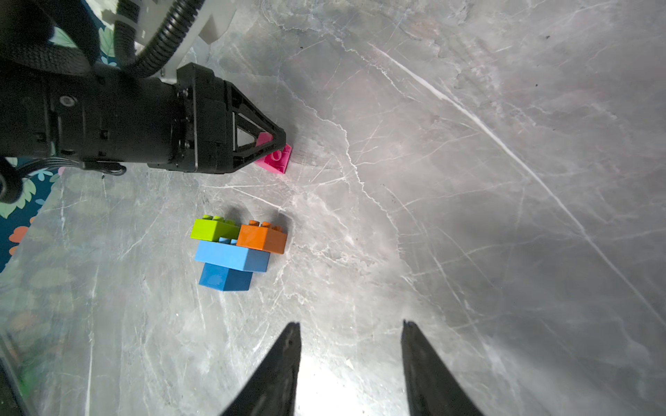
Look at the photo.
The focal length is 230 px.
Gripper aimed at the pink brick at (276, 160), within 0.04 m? Nope
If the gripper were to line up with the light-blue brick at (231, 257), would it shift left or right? Left
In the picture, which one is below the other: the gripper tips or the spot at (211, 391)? The spot at (211, 391)
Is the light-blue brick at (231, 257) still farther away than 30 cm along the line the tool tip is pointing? Nope
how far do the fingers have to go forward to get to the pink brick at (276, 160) 0.184 m
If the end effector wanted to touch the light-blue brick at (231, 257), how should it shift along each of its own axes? Left: 0.106 m; down: 0.050 m; forward: 0.107 m
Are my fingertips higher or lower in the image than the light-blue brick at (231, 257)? Lower
